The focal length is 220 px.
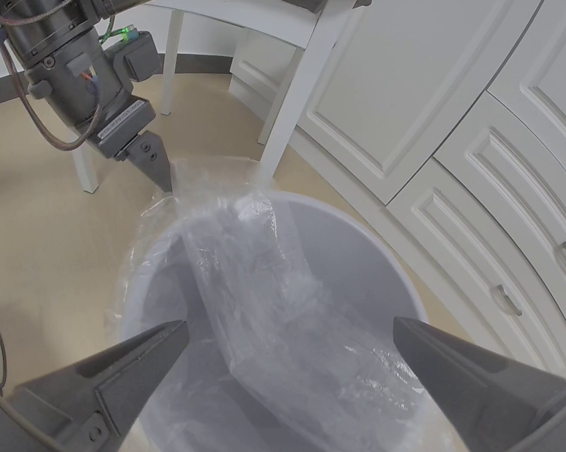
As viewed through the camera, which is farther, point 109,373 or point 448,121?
point 448,121

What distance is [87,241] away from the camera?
0.32 m

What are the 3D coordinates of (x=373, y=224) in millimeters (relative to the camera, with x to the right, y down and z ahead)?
(260, -2, 614)

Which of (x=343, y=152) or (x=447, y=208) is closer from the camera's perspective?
(x=447, y=208)

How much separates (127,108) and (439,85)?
539mm

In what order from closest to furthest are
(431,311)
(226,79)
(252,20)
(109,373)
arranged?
(109,373) < (252,20) < (431,311) < (226,79)

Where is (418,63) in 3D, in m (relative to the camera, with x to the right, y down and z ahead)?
(0.293, -0.348, 0.363)

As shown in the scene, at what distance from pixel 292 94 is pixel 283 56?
0.53m

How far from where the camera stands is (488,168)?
1.140 ft

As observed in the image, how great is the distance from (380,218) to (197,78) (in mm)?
959

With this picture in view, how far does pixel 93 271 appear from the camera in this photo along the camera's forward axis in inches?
11.62

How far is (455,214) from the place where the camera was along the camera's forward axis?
0.44 m

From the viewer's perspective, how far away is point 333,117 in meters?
0.57

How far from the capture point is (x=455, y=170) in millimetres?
401

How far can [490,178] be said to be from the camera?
0.35 meters

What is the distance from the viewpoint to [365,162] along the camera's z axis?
55.5 cm

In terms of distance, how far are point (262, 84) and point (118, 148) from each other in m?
0.72

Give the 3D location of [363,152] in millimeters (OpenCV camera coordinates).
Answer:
(213, -192, 551)

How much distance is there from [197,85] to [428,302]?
1.13 metres

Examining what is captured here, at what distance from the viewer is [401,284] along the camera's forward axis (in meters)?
0.20

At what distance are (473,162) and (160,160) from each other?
0.54 meters

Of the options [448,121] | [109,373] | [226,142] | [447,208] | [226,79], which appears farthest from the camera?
[226,79]

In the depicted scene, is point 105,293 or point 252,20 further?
point 105,293
